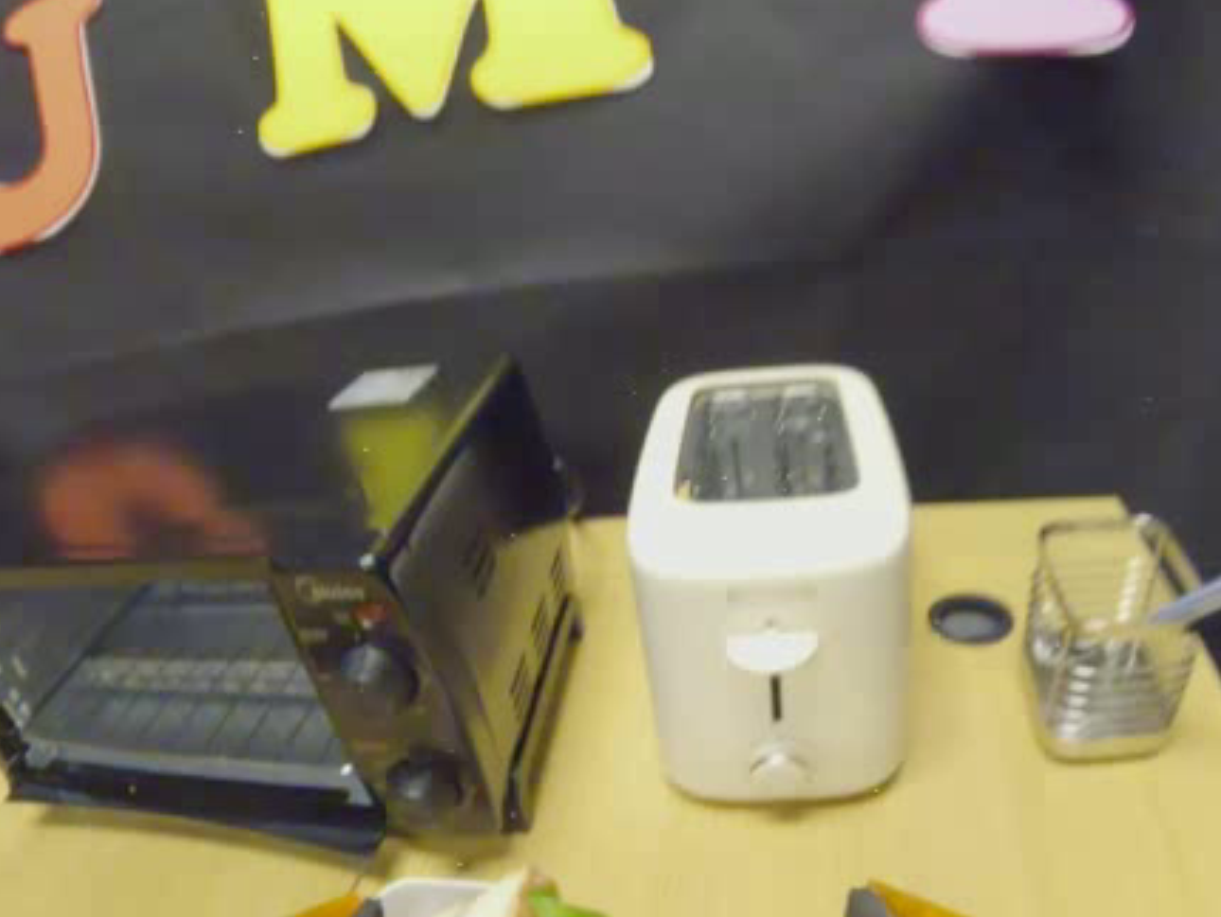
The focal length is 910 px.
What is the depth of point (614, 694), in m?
0.569
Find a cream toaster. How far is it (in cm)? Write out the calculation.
Position in the image: (787, 543)
Edges: (634, 583), (907, 583)
Size in the image = 907 - 634 = 273 px
Actual size ≈ 12.2 cm
Depth = focal length × actual size / size in the image = 910 × 12.2 / 273 = 40.7 cm
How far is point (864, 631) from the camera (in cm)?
39.6
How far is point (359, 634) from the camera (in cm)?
35.6
